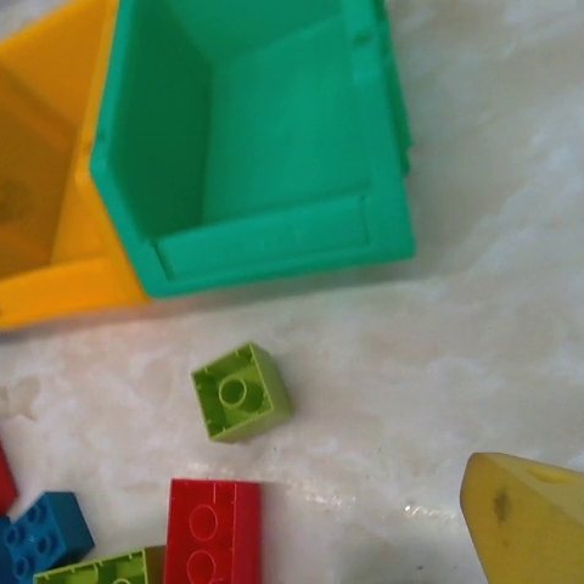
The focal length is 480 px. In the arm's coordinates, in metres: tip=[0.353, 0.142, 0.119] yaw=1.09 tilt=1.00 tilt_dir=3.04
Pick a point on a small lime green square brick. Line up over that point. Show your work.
Small lime green square brick: pixel (240, 388)
Spot straight below the gripper: (373, 498)
Gap right in the picture ≈ -0.048 m
Gap up in the picture ≈ 0.045 m
Picture right, in the arm's axes = (cos(yaw), sin(yaw)) = (cos(1.09), sin(1.09)) = (0.462, 0.887)
Picture up, in the arm's axes = (-sin(yaw), cos(yaw)) = (-0.887, 0.462)
Move = gap right × picture right + gap up × picture up = -0.048 × (0.462, 0.887) + 0.045 × (-0.887, 0.462) = (-0.062, -0.022) m
New position = tip + move = (0.353, 0.142) + (-0.062, -0.022) = (0.291, 0.120) m
Distance to move = √((-0.062)² + (-0.022)²) = 0.066 m
Lined up already (within 0.02 m)? 0.066 ≥ 0.02, so no
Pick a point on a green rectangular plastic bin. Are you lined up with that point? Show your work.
Green rectangular plastic bin: pixel (251, 163)
Spot straight below the gripper: (373, 498)
Gap right in the picture ≈ -0.042 m
Gap up in the picture ≈ 0.171 m
Picture right, in the arm's axes = (cos(yaw), sin(yaw)) = (cos(1.09), sin(1.09)) = (0.462, 0.887)
Picture up, in the arm's axes = (-sin(yaw), cos(yaw)) = (-0.887, 0.462)
Move = gap right × picture right + gap up × picture up = -0.042 × (0.462, 0.887) + 0.171 × (-0.887, 0.462) = (-0.171, 0.042) m
New position = tip + move = (0.353, 0.142) + (-0.171, 0.042) = (0.182, 0.184) m
Distance to move = √((-0.171)² + 0.042²) = 0.176 m
Lined up (within 0.02 m)? 0.176 ≥ 0.02, so no
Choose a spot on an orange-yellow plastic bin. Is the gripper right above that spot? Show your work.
Orange-yellow plastic bin: pixel (18, 228)
Spot straight below the gripper: (373, 498)
Gap right in the picture ≈ -0.190 m
Gap up in the picture ≈ 0.161 m
Picture right, in the arm's axes = (cos(yaw), sin(yaw)) = (cos(1.09), sin(1.09)) = (0.462, 0.887)
Picture up, in the arm's axes = (-sin(yaw), cos(yaw)) = (-0.887, 0.462)
Move = gap right × picture right + gap up × picture up = -0.190 × (0.462, 0.887) + 0.161 × (-0.887, 0.462) = (-0.231, -0.094) m
New position = tip + move = (0.353, 0.142) + (-0.231, -0.094) = (0.122, 0.048) m
Distance to move = √((-0.231)² + (-0.094)²) = 0.249 m
Lined up (within 0.02 m)? 0.249 ≥ 0.02, so no
